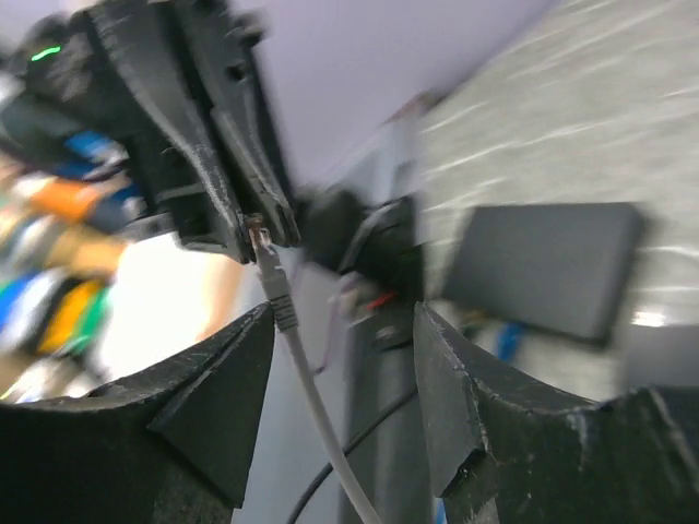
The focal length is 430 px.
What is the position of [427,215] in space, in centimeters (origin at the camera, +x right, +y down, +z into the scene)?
(8.3, -5.3, 51.3)

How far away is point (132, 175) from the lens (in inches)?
7.53

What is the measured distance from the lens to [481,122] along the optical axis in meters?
0.50

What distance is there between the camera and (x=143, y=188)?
0.630ft

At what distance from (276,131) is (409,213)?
33.6cm

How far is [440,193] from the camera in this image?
1.668ft

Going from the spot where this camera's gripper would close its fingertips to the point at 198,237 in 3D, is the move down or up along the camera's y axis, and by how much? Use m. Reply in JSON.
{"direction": "up", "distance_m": 0.028}

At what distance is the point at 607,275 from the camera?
0.28m

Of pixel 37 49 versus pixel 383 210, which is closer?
pixel 37 49

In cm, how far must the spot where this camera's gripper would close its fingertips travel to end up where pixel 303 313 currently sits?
51.5

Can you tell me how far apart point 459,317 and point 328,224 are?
151 mm

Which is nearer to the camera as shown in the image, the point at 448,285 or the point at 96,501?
the point at 96,501

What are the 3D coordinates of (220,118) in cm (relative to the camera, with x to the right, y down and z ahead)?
(-4.8, -4.9, 14.9)

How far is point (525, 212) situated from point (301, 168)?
52.4cm

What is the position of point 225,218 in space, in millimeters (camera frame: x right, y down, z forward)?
(-39, -12, 128)

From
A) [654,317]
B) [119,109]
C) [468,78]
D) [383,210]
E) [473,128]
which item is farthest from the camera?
[468,78]

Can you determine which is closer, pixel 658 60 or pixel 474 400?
pixel 474 400

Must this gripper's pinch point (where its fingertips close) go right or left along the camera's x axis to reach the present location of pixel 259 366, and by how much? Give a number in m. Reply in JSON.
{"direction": "left", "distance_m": 0.023}

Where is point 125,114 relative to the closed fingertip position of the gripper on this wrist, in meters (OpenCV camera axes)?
(-0.090, -0.078, 0.026)

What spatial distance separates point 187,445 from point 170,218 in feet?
0.43

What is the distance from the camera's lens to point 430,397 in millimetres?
110

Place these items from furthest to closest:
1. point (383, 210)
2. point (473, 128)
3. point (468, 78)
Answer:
1. point (468, 78)
2. point (383, 210)
3. point (473, 128)

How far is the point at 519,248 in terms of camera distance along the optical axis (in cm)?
34.9

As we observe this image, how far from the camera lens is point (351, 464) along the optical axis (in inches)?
16.86

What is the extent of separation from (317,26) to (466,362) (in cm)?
60.1

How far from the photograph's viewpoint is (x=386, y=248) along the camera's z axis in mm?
455

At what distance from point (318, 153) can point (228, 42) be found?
2.015 ft
